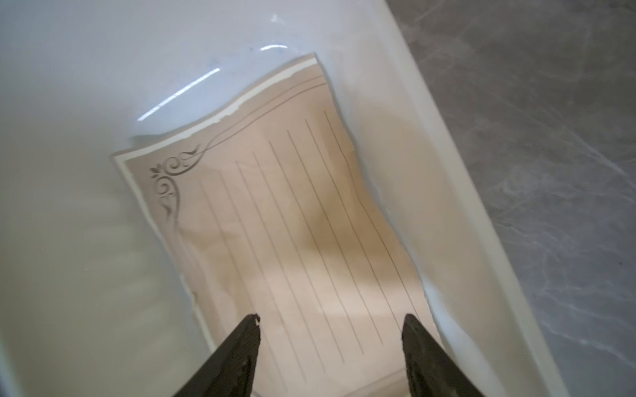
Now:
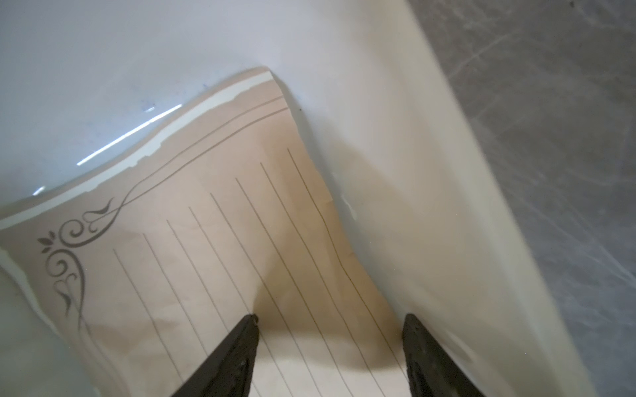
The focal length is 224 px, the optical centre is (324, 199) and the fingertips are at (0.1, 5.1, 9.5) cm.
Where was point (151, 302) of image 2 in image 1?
[221, 218]
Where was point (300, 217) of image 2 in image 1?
[330, 159]
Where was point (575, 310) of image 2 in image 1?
[551, 184]
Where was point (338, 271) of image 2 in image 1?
[356, 202]
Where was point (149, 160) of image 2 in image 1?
[228, 118]
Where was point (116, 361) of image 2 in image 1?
[197, 255]
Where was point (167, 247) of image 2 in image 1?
[234, 181]
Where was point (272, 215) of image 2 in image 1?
[311, 158]
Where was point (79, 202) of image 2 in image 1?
[178, 145]
